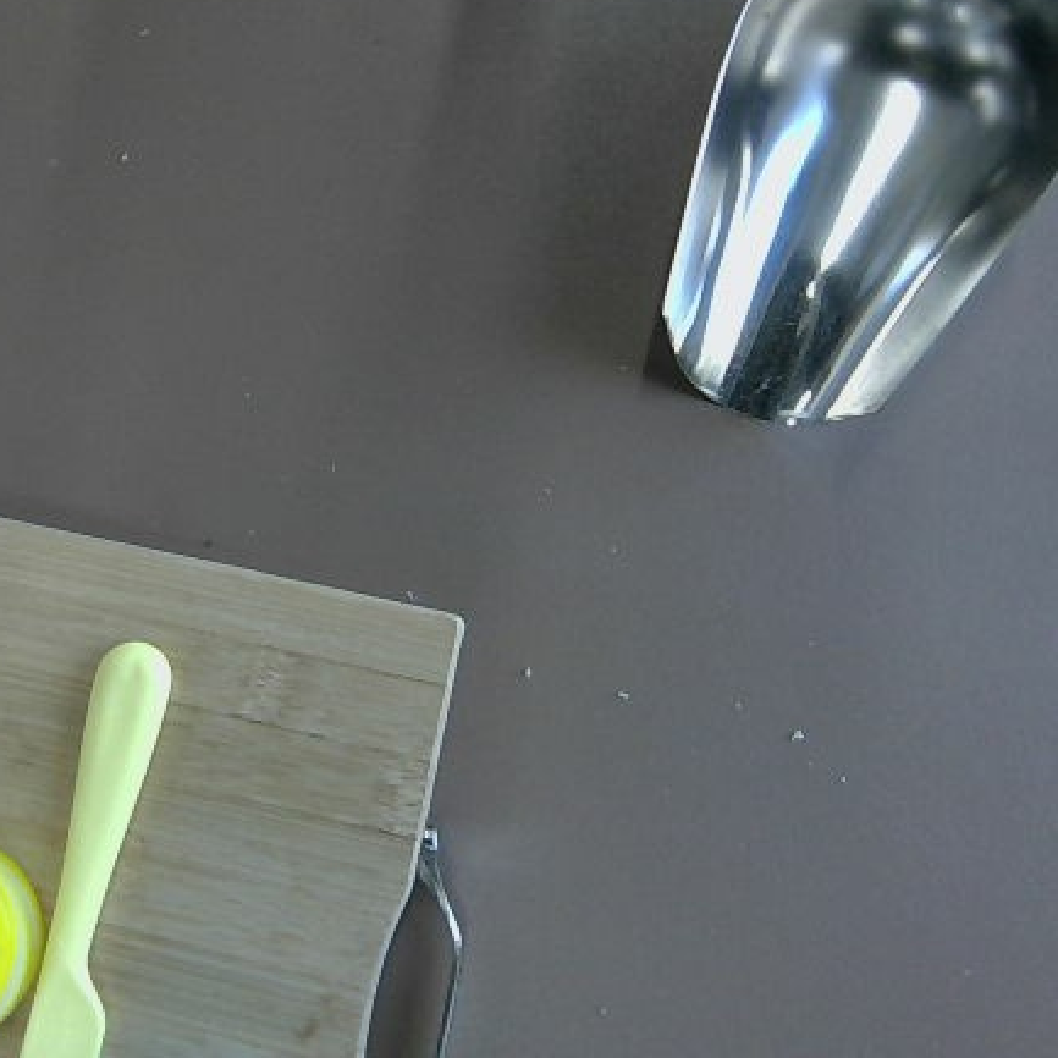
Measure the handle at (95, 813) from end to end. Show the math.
Physical size ≈ 9.2 cm
Edges: (55, 953), (144, 643)
Size in pixels = √((144 - 55)² + (953 - 643)²) = 323 px
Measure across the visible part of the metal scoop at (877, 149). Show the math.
Physical size ≈ 9.4 cm
Edges: (732, 45), (1004, 240)
Size in pixels = √((1004 - 732)² + (240 - 45)²) = 335 px
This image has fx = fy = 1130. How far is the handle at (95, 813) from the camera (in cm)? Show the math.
Distance = focal length · physical size / size in pixels = 1130 · 9.2 / 323 = 32.2 cm
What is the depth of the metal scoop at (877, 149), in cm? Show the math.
Distance = focal length · physical size / size in pixels = 1130 · 9.4 / 335 = 31.7 cm
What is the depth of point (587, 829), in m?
0.339
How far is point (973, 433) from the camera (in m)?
0.340
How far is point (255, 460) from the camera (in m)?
0.358
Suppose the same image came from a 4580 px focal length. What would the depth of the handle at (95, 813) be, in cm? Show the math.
Distance = focal length · physical size / size in pixels = 4580 · 9.2 / 323 = 130.5 cm
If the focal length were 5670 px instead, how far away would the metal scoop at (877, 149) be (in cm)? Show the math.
Distance = focal length · physical size / size in pixels = 5670 · 9.4 / 335 = 159.1 cm
